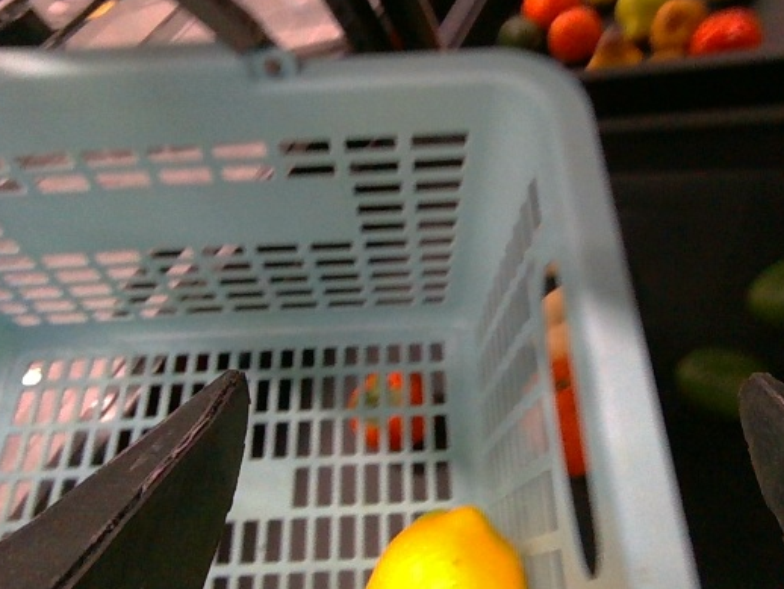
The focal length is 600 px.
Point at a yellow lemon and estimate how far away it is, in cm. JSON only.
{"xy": [444, 562], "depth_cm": 26.1}
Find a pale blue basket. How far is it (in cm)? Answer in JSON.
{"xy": [336, 193], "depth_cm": 29.5}
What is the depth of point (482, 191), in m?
0.296
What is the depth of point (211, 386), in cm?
9.1
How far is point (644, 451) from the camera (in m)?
0.171
